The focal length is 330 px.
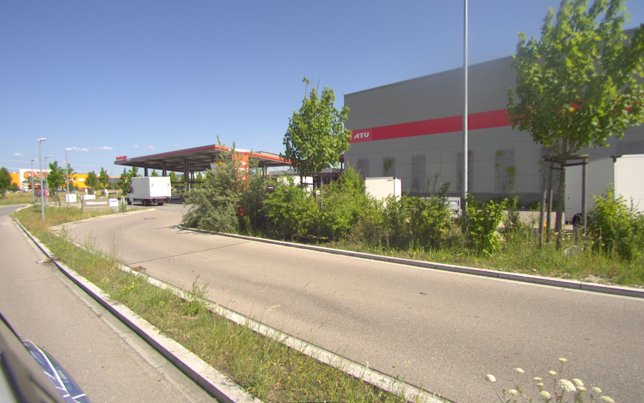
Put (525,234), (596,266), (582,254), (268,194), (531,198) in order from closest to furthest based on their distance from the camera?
(596,266), (582,254), (525,234), (268,194), (531,198)

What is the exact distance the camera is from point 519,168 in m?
20.1

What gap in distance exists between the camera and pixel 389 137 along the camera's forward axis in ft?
85.1

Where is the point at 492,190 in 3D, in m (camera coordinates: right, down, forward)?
(11.04, -0.58, 21.01)

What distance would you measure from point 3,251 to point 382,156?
73.6 feet

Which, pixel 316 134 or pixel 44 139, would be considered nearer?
pixel 316 134

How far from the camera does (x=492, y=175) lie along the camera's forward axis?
2106 centimetres

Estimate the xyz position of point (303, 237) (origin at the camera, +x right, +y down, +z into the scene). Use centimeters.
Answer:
(-42, 112, 1036)

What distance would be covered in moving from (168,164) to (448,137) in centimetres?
4222

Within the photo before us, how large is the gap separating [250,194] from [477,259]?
31.8 feet

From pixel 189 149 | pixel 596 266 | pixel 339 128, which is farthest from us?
pixel 189 149

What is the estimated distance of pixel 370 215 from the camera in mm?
8740

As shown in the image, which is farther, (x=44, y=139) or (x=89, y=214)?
(x=89, y=214)

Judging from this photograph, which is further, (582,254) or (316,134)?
(316,134)

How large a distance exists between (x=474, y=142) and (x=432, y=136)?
290 cm

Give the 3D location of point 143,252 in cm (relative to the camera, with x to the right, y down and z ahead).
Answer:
(-496, 145, 959)

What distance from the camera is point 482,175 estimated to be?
21.5m

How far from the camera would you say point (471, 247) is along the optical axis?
7913mm

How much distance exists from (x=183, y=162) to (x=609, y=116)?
51.1m

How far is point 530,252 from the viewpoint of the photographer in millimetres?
7198

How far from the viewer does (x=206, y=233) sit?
13.2 metres

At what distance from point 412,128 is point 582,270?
20441 mm

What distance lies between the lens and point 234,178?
14402 millimetres
